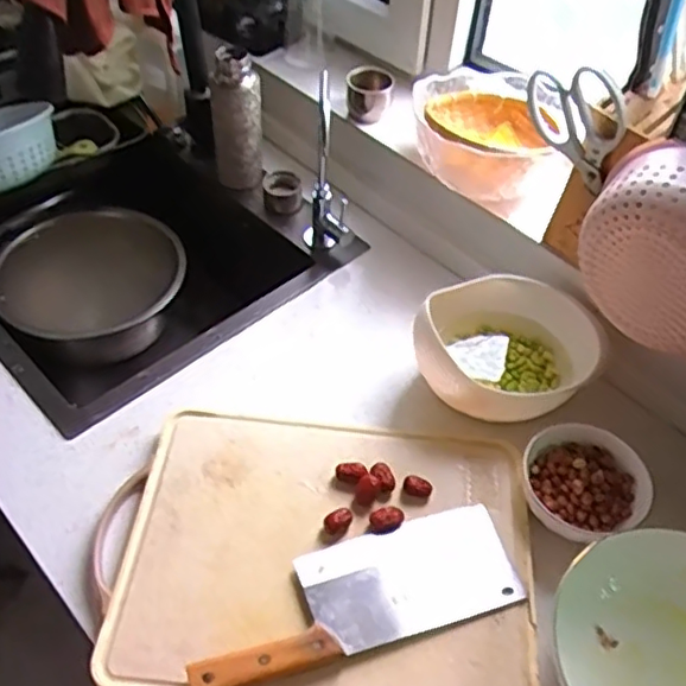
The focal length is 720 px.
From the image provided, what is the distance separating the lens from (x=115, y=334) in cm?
102.0

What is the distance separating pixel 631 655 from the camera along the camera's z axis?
0.625m

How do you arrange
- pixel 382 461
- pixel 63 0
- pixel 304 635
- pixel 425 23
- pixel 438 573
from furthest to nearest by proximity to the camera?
pixel 425 23 → pixel 63 0 → pixel 382 461 → pixel 438 573 → pixel 304 635

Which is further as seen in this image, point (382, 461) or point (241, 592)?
point (382, 461)

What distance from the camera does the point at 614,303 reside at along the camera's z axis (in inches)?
26.69

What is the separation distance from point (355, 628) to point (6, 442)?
39.7 centimetres

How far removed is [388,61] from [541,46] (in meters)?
0.232

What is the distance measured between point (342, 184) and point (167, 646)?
1.865ft

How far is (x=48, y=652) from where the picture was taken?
151.6 cm

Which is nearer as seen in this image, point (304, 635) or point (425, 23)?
point (304, 635)

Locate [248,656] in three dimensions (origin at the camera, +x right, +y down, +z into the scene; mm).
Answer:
(-75, 248, 569)

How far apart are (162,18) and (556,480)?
705mm

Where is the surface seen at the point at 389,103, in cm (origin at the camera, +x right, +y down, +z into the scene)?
(6.5, -33.3, 100.2)

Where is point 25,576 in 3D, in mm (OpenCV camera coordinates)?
(-645, 474, 1464)

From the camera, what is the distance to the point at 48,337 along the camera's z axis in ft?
3.152

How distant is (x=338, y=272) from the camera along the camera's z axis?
3.152 ft

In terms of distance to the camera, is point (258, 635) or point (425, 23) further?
point (425, 23)

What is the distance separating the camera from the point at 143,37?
3.541 ft

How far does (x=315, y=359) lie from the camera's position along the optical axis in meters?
0.871

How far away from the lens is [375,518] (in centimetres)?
67.5

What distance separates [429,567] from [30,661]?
1221mm

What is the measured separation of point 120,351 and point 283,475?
17.97 inches

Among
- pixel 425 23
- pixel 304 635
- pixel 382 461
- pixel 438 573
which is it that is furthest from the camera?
pixel 425 23
